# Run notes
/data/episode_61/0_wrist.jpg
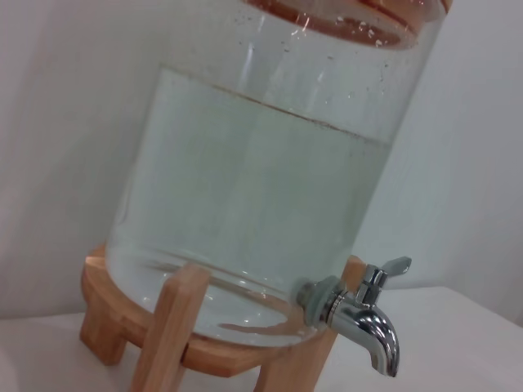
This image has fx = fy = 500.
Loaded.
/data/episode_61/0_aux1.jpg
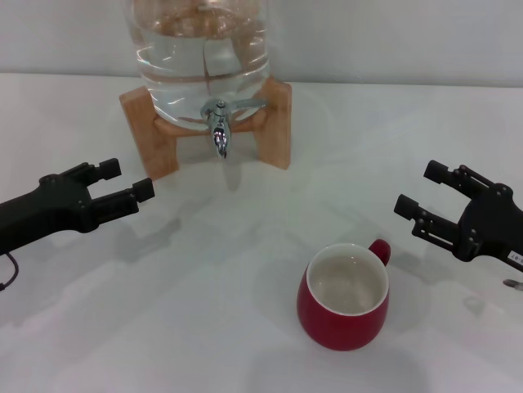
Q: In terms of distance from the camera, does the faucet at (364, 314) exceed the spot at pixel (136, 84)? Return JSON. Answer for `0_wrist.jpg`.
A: {"estimate": false}
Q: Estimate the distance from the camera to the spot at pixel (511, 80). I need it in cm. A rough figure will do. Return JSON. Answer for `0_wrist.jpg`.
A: {"estimate_cm": 71}
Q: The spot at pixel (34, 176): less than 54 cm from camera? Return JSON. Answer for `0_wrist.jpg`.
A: {"estimate": true}
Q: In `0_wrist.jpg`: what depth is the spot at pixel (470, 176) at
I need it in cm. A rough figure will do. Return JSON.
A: {"estimate_cm": 76}
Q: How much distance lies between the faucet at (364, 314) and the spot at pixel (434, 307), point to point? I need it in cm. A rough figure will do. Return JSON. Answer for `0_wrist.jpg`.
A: {"estimate_cm": 53}
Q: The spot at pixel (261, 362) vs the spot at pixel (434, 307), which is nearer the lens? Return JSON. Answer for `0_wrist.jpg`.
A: {"estimate": "spot at pixel (261, 362)"}
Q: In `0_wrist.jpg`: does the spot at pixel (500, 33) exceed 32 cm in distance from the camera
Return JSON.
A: {"estimate": true}
